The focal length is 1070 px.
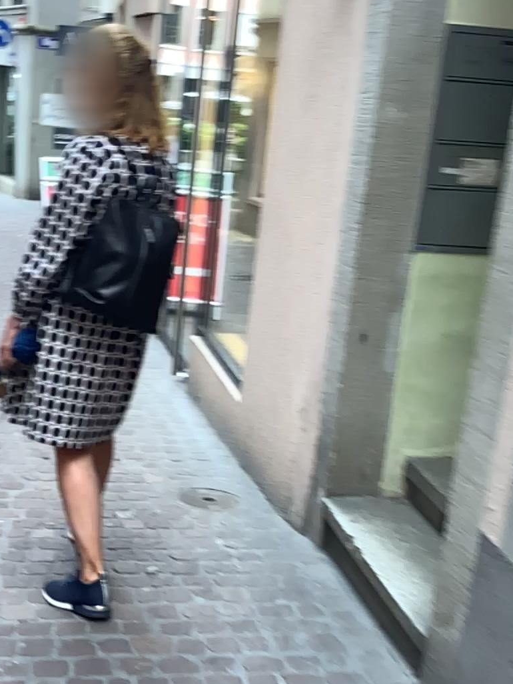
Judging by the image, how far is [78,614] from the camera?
3.00 metres

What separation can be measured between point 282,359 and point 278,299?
26 centimetres

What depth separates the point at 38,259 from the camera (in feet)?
9.40

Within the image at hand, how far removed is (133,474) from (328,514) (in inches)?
44.8

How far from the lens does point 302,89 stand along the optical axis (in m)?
4.16

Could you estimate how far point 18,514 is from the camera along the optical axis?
383 cm

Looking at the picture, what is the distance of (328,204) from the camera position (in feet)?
12.6

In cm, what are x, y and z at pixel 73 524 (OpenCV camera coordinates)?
(-53, 52, 301)

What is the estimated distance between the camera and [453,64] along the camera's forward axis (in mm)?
3341

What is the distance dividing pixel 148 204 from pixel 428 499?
1326mm

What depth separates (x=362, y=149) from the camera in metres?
3.34

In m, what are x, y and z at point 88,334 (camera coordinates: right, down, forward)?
(-0.46, -0.02, 2.91)

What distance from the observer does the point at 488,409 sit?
7.93 ft

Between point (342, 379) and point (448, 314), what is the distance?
399 millimetres

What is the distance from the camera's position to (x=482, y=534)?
2418mm

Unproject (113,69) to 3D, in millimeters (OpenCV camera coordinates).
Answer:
(-389, -736, 2919)
